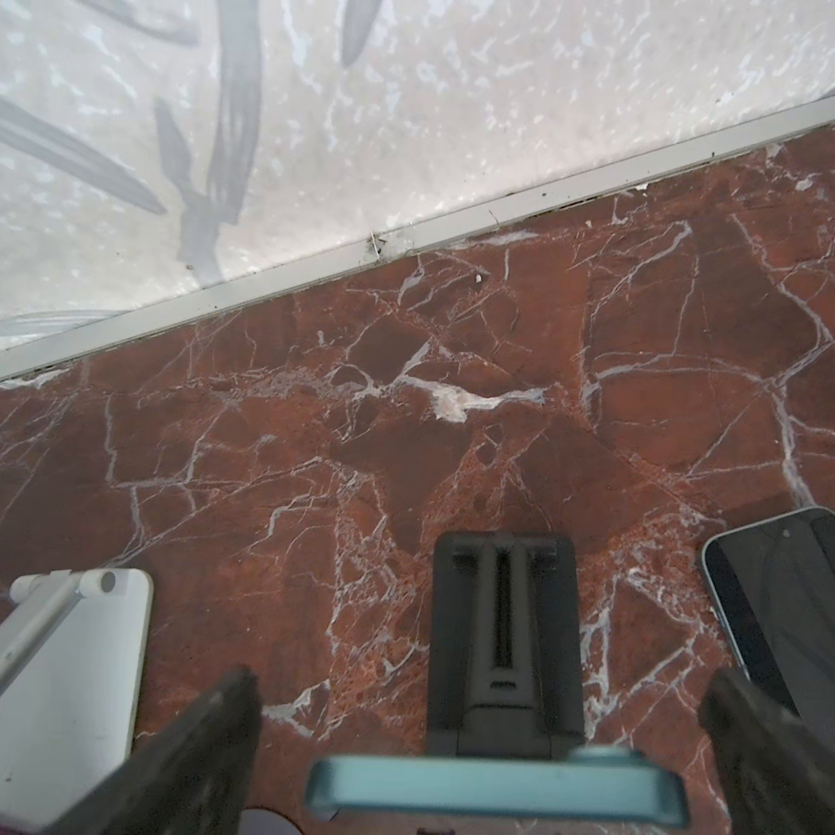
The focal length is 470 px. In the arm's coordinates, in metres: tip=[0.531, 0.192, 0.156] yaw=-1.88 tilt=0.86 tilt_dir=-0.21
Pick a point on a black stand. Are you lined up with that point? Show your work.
Black stand: pixel (501, 621)
Going straight down, the gripper lands at: (494, 662)
Offset right in the picture ≈ 0.002 m
Offset up in the picture ≈ 0.012 m
Picture right, in the arm's axes = (cos(yaw), sin(yaw)) = (cos(-1.88), sin(-1.88)) = (-0.304, -0.953)
Picture up, in the arm's axes = (-sin(yaw), cos(yaw)) = (0.953, -0.304)
Move = offset right × picture right + offset up × picture up = 0.002 × (-0.304, -0.953) + 0.012 × (0.953, -0.304) = (0.011, -0.006) m
Target = tip + move = (0.531, 0.192) + (0.011, -0.006) = (0.542, 0.186) m
Length of the move = √(0.011² + (-0.006)²) = 0.013 m
Lined up (within 0.02 m)? 0.013 < 0.02, so yes
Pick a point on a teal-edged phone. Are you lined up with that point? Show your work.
Teal-edged phone: pixel (497, 785)
Going straight down, the gripper lands at: (494, 662)
Offset right in the picture ≈ 0.006 m
Offset up in the picture ≈ -0.013 m
Picture right, in the arm's axes = (cos(yaw), sin(yaw)) = (cos(-1.88), sin(-1.88)) = (-0.304, -0.953)
Picture up, in the arm's axes = (-sin(yaw), cos(yaw)) = (0.953, -0.304)
Move = offset right × picture right + offset up × picture up = 0.006 × (-0.304, -0.953) + (-0.013) × (0.953, -0.304) = (-0.014, -0.002) m
Target = tip + move = (0.531, 0.192) + (-0.014, -0.002) = (0.517, 0.190) m
Length of the move = √((-0.014)² + (-0.002)²) = 0.014 m
Lined up (within 0.02 m)? 0.014 < 0.02, so yes
